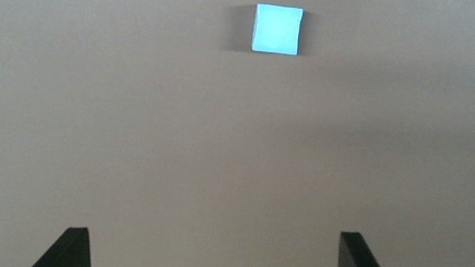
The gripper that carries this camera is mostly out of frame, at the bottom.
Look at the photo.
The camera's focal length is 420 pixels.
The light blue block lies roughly 435 millimeters from the fingertips.
